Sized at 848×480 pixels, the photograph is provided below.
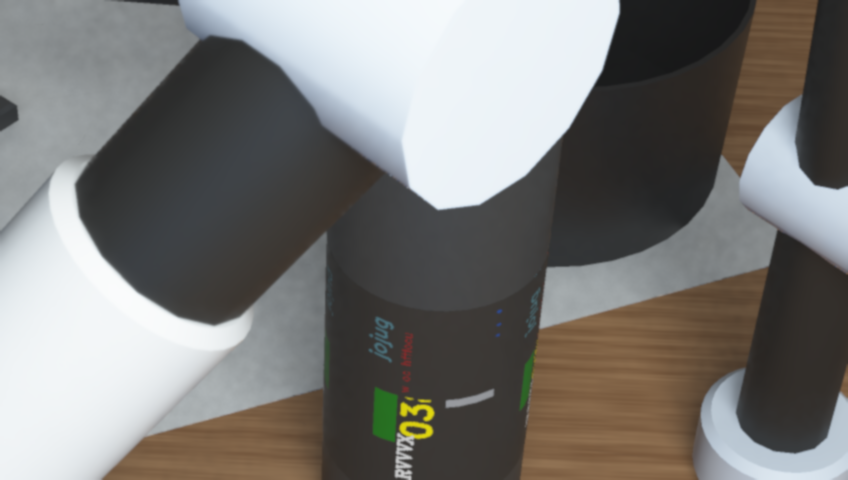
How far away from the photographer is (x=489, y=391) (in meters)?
0.813

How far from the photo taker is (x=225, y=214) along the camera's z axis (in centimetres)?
37.0

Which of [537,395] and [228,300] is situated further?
[537,395]

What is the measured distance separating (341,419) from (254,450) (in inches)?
3.64

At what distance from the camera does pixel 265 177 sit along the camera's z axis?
0.366m

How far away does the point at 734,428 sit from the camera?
0.898 meters

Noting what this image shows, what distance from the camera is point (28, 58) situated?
1.117 m

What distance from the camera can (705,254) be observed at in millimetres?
1029

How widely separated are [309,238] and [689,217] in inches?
26.65

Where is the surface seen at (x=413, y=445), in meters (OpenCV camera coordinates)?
(-0.004, 0.083, 0.826)

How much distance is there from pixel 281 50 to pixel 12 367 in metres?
0.085

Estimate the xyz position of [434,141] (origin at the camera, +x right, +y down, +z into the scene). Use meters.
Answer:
(0.002, -0.017, 0.347)

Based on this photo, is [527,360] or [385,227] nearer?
[385,227]

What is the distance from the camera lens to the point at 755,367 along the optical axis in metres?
0.871

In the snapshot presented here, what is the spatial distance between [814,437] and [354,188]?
55.1 cm

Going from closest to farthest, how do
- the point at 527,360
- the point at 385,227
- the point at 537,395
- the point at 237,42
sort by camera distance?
the point at 237,42
the point at 385,227
the point at 527,360
the point at 537,395

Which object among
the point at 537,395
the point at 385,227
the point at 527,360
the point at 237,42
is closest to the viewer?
the point at 237,42

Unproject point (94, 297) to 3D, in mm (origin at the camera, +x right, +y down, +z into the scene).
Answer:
(-61, 11, 378)

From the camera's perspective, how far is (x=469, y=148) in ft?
1.170

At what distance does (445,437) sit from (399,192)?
13.1 centimetres

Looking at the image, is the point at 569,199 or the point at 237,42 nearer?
the point at 237,42

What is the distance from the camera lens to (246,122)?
1.190ft

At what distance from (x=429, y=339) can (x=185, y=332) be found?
40.2 centimetres
